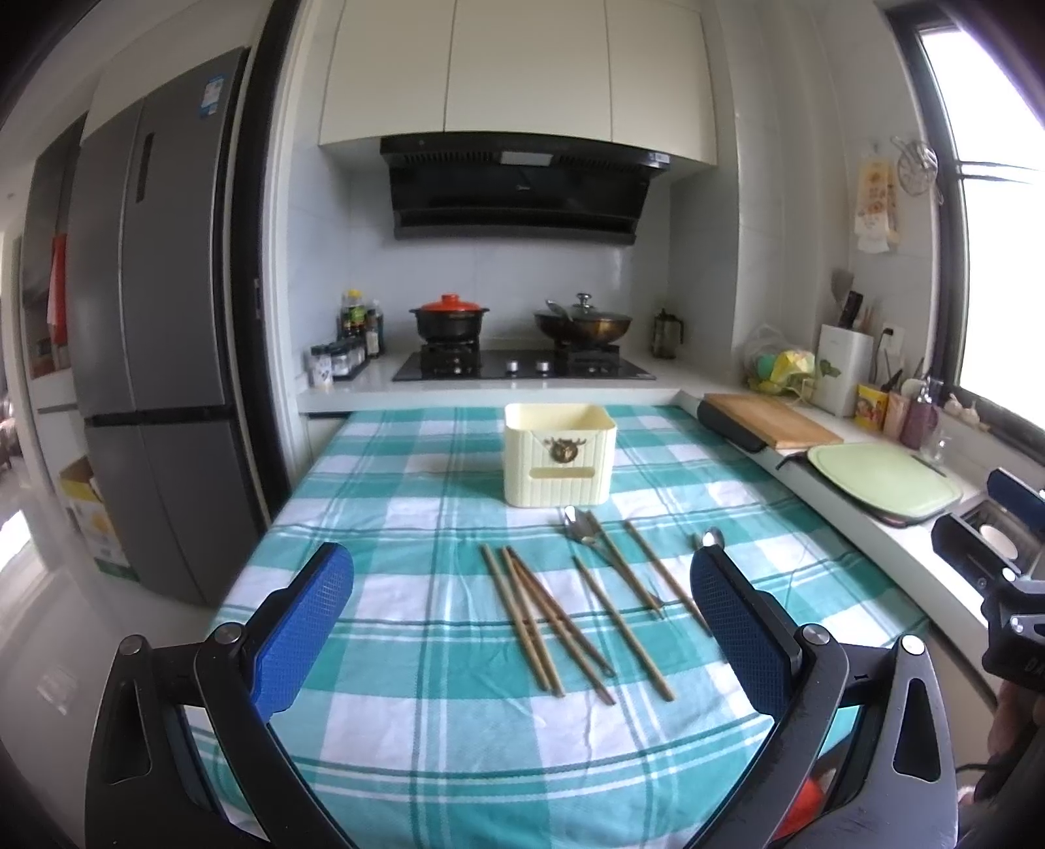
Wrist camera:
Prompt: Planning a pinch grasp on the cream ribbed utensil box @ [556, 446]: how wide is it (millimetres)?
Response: Roughly 160 mm

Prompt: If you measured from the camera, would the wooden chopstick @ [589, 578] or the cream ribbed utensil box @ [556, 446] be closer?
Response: The wooden chopstick

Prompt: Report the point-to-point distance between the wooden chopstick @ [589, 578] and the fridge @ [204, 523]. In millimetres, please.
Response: Roughly 1205 mm

